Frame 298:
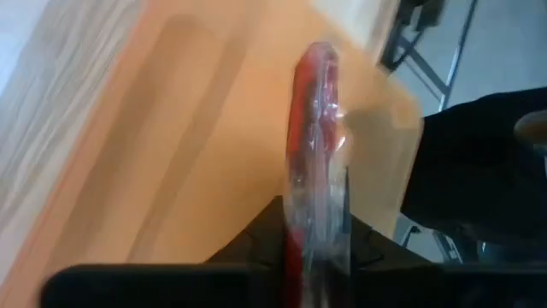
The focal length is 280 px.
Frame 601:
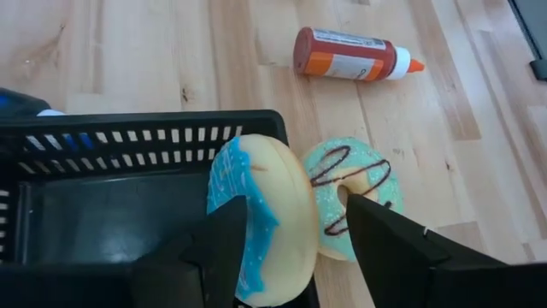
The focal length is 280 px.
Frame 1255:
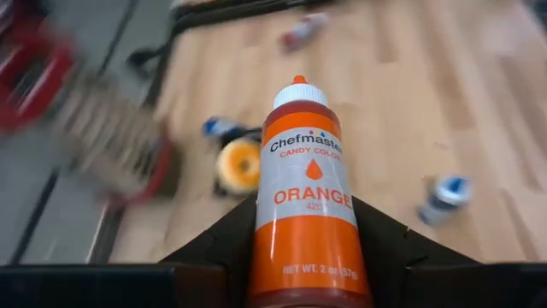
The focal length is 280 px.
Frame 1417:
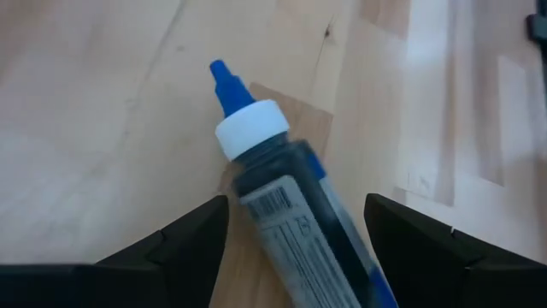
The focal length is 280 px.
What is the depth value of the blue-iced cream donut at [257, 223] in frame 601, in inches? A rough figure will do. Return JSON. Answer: {"result_in": 5}
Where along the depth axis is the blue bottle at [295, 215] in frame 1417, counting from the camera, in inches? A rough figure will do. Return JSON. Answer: {"result_in": 4}
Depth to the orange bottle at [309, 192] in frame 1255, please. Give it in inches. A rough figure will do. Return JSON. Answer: {"result_in": 3}
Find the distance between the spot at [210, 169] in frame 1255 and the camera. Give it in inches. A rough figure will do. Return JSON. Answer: {"result_in": 20}
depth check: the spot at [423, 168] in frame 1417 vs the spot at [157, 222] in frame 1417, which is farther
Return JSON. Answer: {"result": "spot at [423, 168] in frame 1417"}
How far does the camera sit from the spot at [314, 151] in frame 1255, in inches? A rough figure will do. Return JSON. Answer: {"result_in": 4}
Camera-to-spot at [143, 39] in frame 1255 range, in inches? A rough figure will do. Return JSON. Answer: {"result_in": 94}
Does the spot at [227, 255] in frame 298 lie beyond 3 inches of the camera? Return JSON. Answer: {"result": false}
